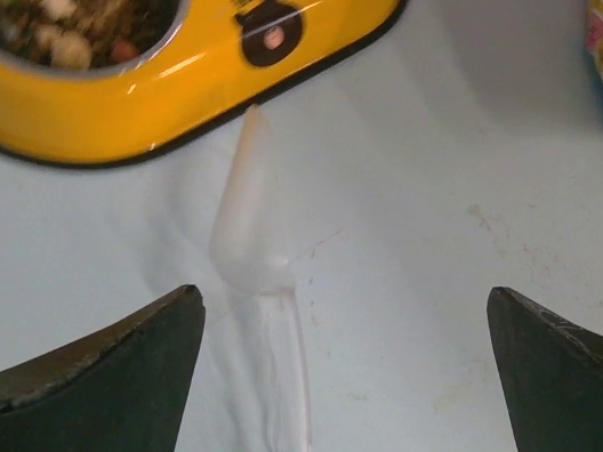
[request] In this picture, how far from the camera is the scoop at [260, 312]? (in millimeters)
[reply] 333 millimeters
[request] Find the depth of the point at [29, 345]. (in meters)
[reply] 0.303 meters
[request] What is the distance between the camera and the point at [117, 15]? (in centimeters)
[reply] 33.2 centimeters
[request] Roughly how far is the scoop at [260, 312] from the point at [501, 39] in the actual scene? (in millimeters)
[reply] 320 millimeters
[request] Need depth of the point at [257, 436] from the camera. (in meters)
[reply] 0.315 meters
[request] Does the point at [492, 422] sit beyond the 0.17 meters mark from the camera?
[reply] Yes
